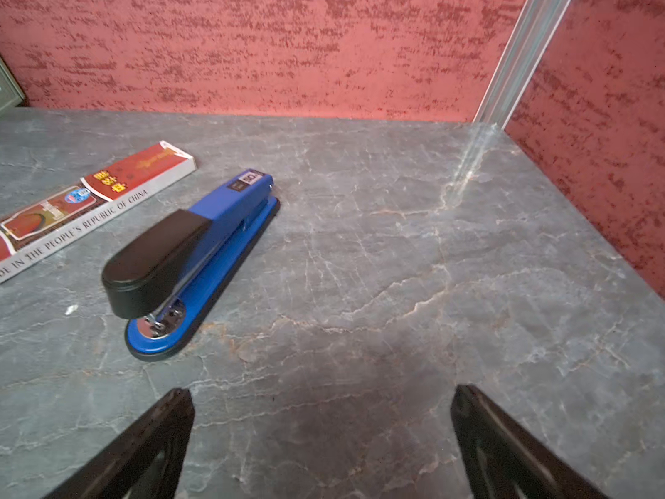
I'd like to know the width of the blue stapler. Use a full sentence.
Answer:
For the blue stapler, the width is 61 mm.
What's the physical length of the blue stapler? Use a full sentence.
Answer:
Judging from the image, the blue stapler is about 148 mm long.
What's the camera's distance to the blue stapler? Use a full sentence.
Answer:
Seen from the camera, the blue stapler lies at a depth of 154 mm.
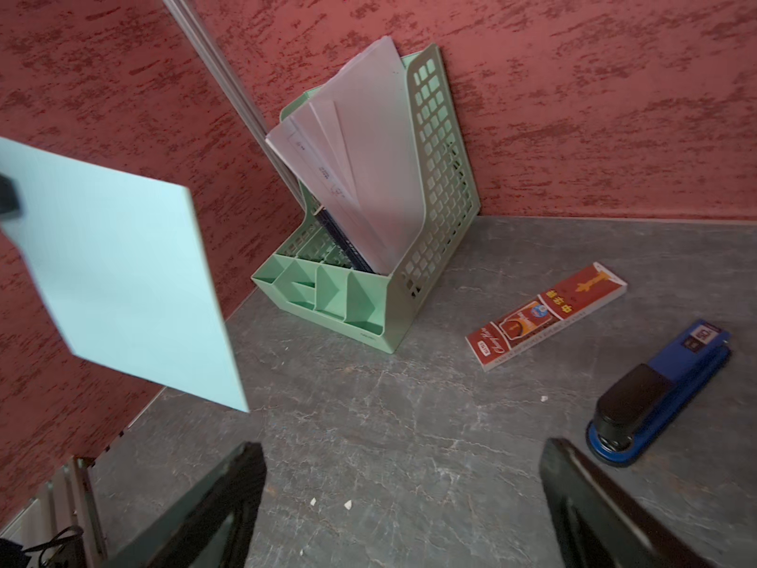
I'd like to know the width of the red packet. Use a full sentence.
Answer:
For the red packet, the width is 47 mm.
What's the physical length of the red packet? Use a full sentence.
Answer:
Judging from the image, the red packet is about 194 mm long.
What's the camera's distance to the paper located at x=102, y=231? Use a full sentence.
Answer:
Seen from the camera, the paper located at x=102, y=231 lies at a depth of 135 mm.
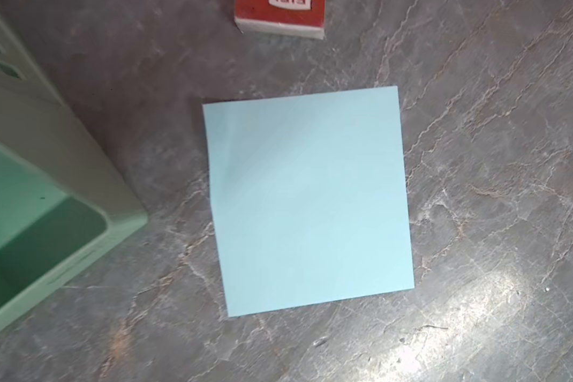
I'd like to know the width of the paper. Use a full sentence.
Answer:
For the paper, the width is 118 mm.
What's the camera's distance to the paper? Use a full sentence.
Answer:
Seen from the camera, the paper lies at a depth of 218 mm.
